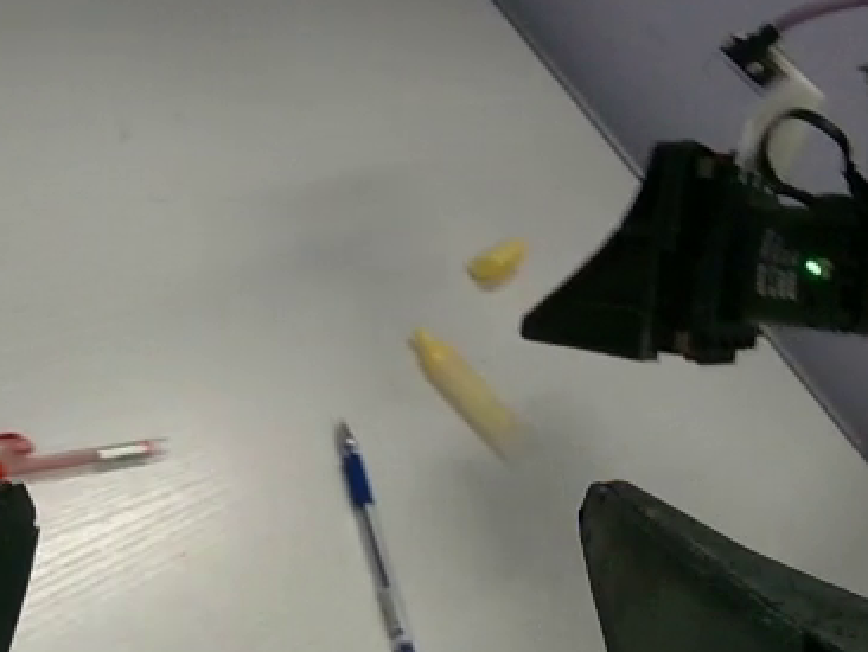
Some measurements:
Which direction in the image, down or up, should the blue pen at <359, 484> be moved toward the yellow marker at <454, 378>? Format: JSON
Answer:
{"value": "up"}
Left or right: which lateral move takes the gripper away from the yellow marker at <454, 378>? Format: JSON
Answer:
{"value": "left"}
Horizontally, does moving the gripper right lead away from the blue pen at <359, 484>? Format: JSON
Answer:
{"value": false}
